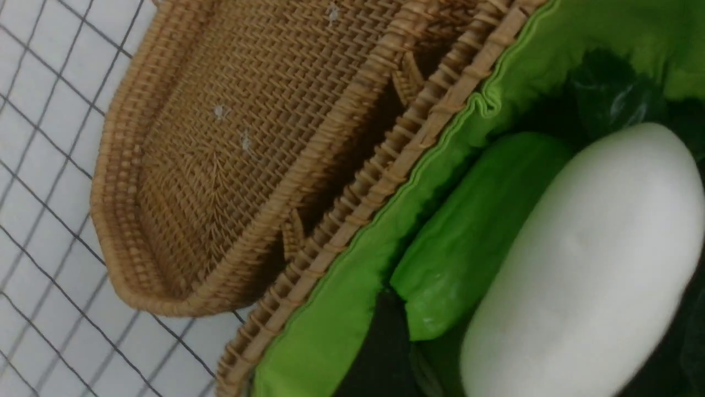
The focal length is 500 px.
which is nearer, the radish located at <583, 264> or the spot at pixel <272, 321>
The radish located at <583, 264>
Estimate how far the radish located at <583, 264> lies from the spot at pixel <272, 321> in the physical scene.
118 mm
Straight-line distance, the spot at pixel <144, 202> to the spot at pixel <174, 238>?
49 mm
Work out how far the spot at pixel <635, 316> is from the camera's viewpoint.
109 mm
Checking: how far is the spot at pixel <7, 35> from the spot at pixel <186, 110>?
214 mm
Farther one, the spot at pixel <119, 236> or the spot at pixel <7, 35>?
The spot at pixel <7, 35>
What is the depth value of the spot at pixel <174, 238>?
300 mm
